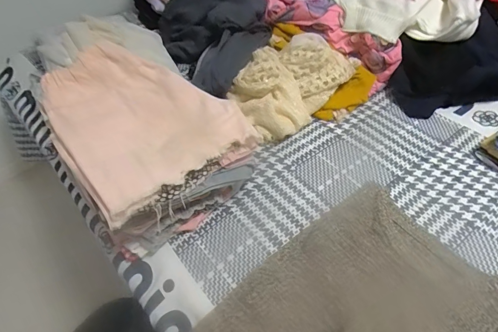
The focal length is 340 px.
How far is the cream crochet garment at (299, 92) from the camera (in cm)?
75.3
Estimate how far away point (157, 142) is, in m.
0.53
